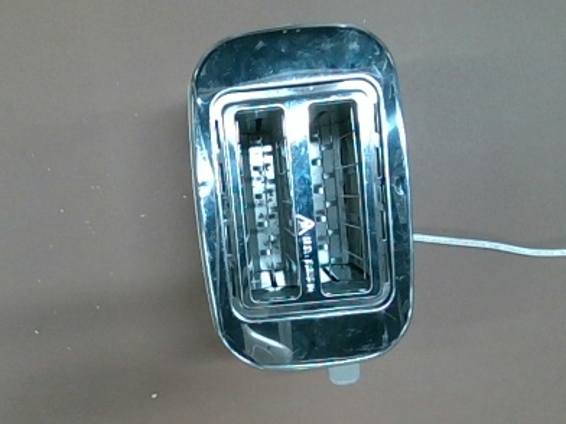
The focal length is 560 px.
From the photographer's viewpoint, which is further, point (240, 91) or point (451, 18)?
point (451, 18)

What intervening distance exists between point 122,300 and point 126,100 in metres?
0.210

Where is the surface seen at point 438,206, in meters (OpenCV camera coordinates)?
(0.159, -0.004, 0.594)

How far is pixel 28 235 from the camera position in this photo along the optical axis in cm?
57.3

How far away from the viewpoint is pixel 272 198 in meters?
0.440

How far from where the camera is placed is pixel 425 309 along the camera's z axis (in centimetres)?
59.8

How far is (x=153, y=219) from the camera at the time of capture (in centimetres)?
57.9

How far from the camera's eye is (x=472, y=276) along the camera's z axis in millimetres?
599

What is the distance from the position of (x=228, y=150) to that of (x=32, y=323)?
33.2 cm

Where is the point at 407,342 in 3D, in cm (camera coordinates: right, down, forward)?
(13.2, 14.0, 59.8)

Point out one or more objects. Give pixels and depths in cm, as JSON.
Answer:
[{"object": "toaster", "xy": [301, 195], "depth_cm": 40.8}]

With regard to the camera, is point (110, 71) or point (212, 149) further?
point (110, 71)

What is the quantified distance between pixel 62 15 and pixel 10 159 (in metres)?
0.157

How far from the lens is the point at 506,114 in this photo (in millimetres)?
594

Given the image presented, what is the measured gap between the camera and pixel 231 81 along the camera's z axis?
0.398 meters

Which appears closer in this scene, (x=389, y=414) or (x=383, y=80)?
(x=383, y=80)

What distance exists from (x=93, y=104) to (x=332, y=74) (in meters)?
0.287

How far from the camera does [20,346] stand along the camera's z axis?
576 millimetres
